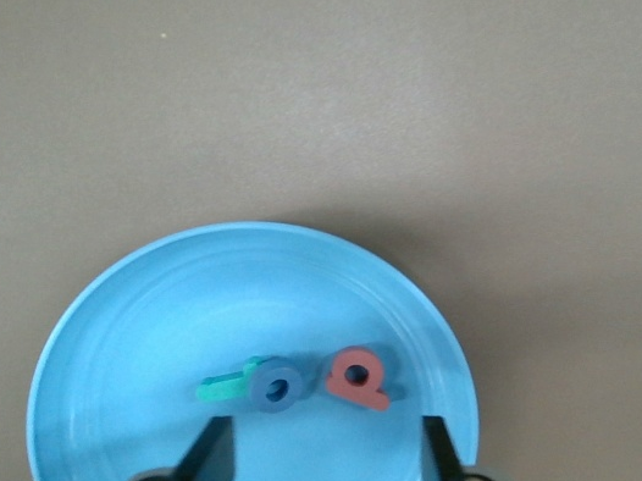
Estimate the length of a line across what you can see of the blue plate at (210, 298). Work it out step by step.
Physical size: about 19.0 cm
Opposite edges: (33, 383), (472, 383)
Size in pixels = 472 - 33 = 439 px
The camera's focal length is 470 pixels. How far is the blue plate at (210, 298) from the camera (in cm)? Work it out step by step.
Distance = focal length * physical size / size in pixels = 470 * 19.0 / 439 = 20.3 cm
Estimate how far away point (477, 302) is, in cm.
23.0
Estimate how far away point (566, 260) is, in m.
0.229
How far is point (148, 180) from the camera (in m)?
0.212
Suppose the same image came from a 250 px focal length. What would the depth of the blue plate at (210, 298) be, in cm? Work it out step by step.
Distance = focal length * physical size / size in pixels = 250 * 19.0 / 439 = 10.8 cm
